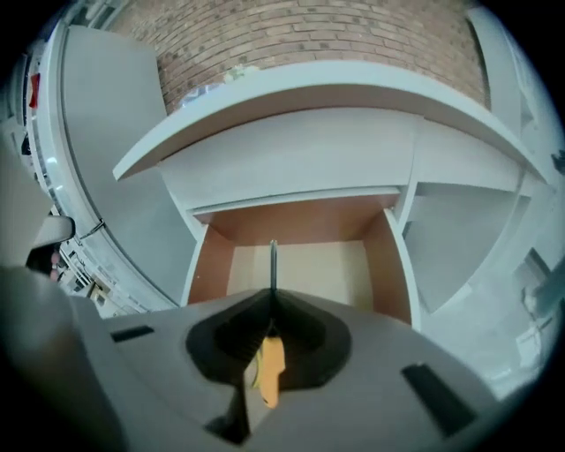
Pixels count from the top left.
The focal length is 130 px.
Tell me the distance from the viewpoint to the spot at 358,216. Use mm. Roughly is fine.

177

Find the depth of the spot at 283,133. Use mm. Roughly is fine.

99

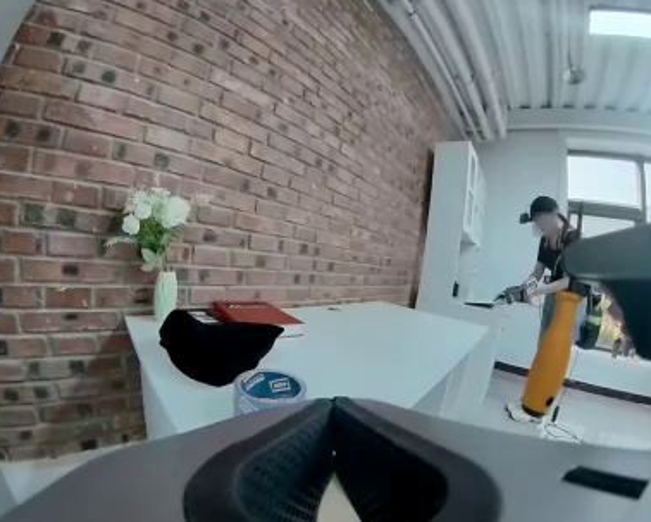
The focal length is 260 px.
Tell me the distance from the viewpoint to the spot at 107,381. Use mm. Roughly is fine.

515

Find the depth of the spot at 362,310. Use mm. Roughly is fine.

1113

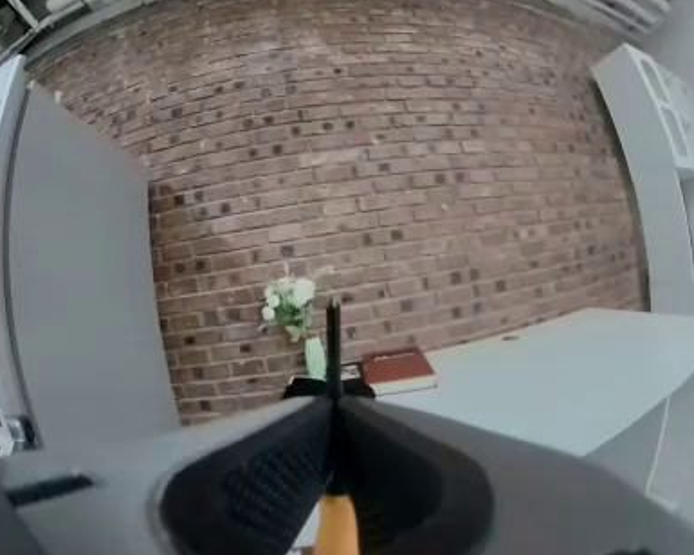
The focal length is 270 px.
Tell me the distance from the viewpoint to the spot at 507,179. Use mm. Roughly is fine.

924

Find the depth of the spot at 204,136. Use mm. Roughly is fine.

817

